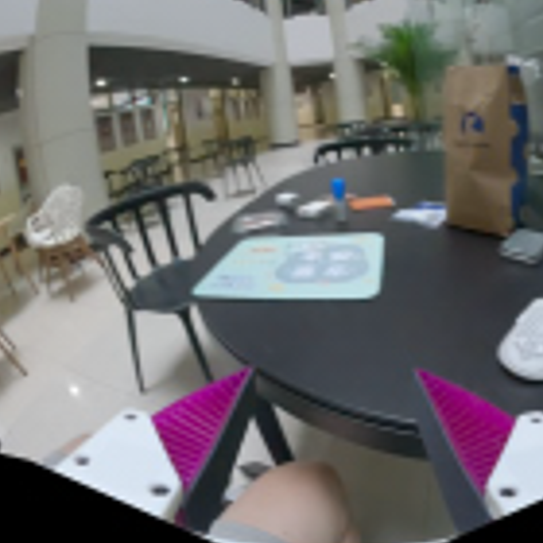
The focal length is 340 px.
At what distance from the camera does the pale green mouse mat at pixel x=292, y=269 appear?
Around 500 millimeters.

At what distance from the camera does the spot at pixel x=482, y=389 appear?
Around 222 millimeters.

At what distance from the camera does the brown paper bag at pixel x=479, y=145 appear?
Around 428 millimeters.

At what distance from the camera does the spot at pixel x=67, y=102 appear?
Around 2781 millimeters.

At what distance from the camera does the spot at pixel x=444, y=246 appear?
Around 474 millimeters.

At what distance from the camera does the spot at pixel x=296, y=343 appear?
Around 341 millimeters.

